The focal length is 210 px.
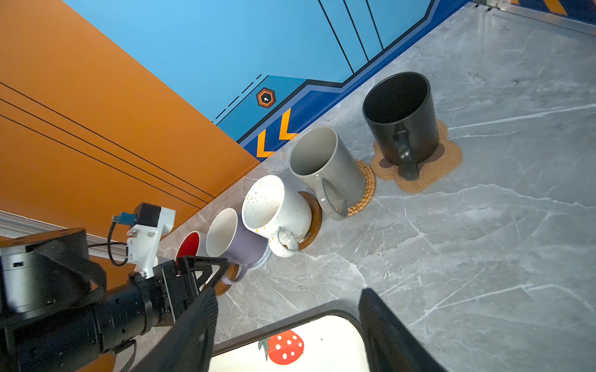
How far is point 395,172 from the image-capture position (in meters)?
0.326

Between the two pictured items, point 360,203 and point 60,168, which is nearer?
point 360,203

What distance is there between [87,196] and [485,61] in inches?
36.96

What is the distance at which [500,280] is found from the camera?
0.214 metres

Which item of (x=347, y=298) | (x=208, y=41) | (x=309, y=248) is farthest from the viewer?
(x=208, y=41)

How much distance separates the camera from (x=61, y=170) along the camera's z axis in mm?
517

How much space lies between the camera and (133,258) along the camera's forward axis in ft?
0.896

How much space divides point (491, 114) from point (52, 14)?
675 millimetres

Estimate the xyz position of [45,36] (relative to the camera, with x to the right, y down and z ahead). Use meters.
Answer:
(-0.408, -0.224, 0.347)

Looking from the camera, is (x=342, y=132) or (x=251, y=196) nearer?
(x=251, y=196)

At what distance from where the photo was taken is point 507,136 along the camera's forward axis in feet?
0.867

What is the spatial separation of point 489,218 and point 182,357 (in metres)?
0.315

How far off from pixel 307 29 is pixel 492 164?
0.370 metres

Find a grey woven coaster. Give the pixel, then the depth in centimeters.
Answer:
(262,259), 41.2 centimeters

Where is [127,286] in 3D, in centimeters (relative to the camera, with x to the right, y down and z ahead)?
(-18.8, 11.5, 24.0)

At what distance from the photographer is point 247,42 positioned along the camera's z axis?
1.334 feet

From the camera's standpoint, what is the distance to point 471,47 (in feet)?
1.153

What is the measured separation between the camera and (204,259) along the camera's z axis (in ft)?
0.966
